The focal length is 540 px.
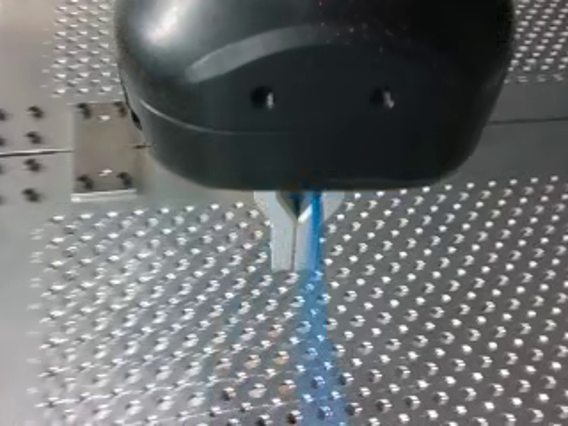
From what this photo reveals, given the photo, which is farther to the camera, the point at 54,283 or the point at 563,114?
the point at 563,114

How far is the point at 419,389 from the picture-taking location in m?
0.364

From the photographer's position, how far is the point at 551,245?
0.445 metres

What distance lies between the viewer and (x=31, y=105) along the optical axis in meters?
0.465

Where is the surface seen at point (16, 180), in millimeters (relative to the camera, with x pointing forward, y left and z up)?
(422, 213, 26)

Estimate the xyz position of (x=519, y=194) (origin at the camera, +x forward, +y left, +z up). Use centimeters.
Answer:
(47.2, -19.9, 1.6)

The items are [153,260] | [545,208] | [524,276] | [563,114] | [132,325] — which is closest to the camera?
[132,325]

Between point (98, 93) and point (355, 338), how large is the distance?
0.312m

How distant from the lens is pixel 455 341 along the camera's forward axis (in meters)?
0.387

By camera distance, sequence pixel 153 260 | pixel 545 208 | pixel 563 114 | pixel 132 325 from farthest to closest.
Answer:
1. pixel 563 114
2. pixel 545 208
3. pixel 153 260
4. pixel 132 325

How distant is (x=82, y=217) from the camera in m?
0.411

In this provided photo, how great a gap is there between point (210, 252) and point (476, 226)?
0.711 ft

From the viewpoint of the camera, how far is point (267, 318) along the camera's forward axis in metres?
0.380

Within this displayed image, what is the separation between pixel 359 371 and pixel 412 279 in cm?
8.8

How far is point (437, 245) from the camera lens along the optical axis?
0.432 m

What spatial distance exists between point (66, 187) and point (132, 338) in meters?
0.142

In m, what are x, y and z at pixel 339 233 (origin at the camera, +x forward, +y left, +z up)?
(0.428, -0.044, -0.016)

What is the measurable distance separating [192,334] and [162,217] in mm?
101

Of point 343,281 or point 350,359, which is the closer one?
point 350,359

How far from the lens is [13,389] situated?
0.333 metres

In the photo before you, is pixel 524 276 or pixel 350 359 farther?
pixel 524 276

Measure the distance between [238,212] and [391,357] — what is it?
0.159 meters

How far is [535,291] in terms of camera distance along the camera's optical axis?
1.371ft
